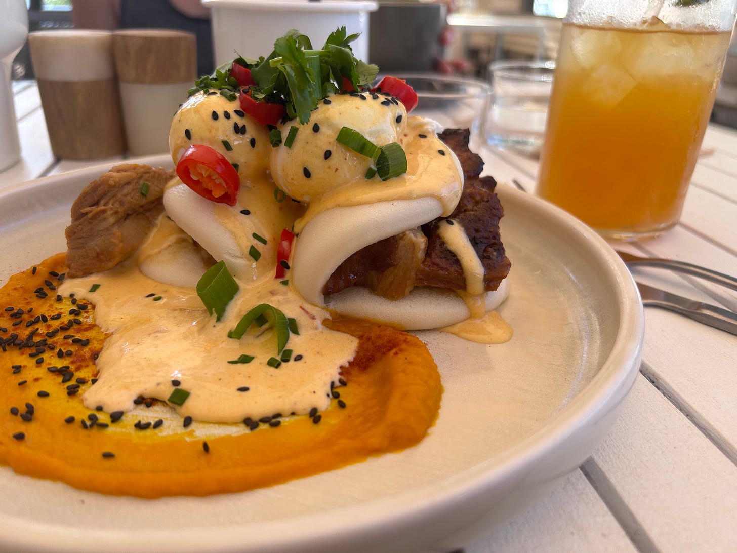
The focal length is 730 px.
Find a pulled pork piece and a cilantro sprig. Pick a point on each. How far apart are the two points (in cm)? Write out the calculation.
Pulled pork piece: pixel (435, 255), depth: about 26.9 cm
Cilantro sprig: pixel (297, 72), depth: about 25.4 cm
Offset across the image: about 8.0 cm
Depth offset = 26.9 - 25.4 = 1.5 cm
Total distance = sqrt(offset across the image^2 + depth offset^2) = sqrt(8.0^2 + 1.5^2) = 8.1 cm
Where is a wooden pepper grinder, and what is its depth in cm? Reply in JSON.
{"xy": [78, 92], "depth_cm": 42.0}
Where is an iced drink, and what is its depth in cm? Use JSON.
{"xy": [628, 124], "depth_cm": 32.5}
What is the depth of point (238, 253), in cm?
27.8
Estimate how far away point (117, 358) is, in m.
0.243
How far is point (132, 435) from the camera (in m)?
0.218
